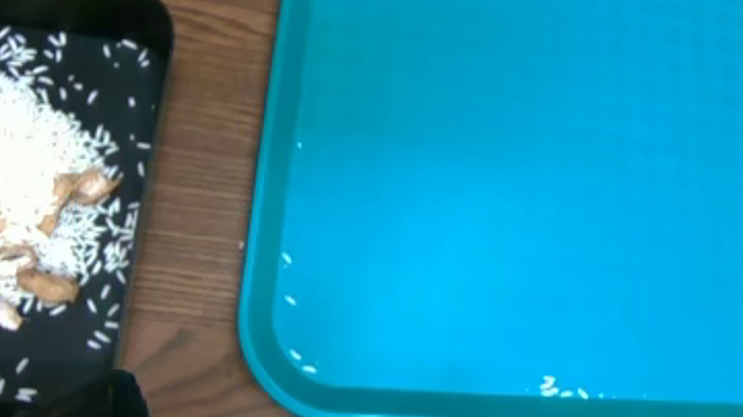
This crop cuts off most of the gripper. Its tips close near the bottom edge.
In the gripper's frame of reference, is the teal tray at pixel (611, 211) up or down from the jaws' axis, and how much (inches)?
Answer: Down: 4.1 inches.
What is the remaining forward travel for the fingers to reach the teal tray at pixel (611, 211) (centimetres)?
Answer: 24.2 centimetres.
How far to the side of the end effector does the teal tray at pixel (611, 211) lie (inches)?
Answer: Right: 3.0 inches.
